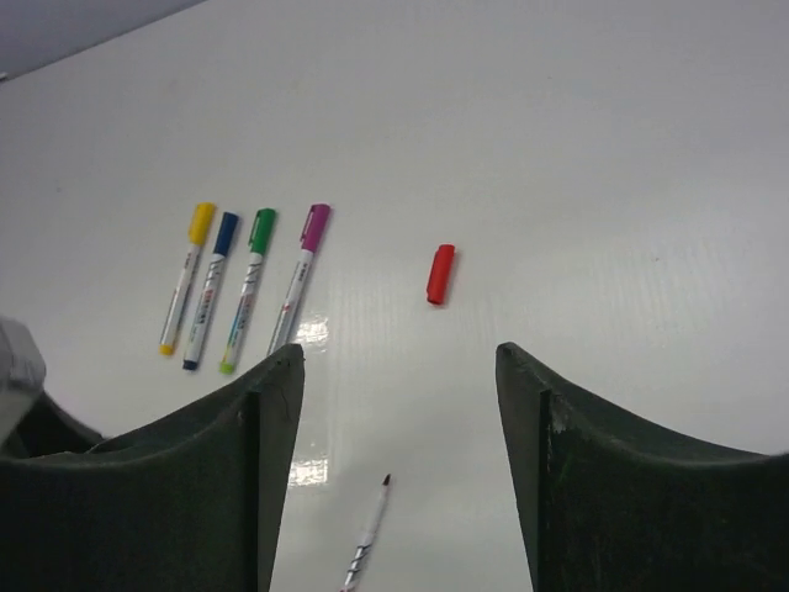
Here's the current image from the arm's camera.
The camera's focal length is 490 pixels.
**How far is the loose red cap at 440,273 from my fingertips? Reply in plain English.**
From the end effector fingertips to the loose red cap at 440,273 it is 18.9 centimeters.

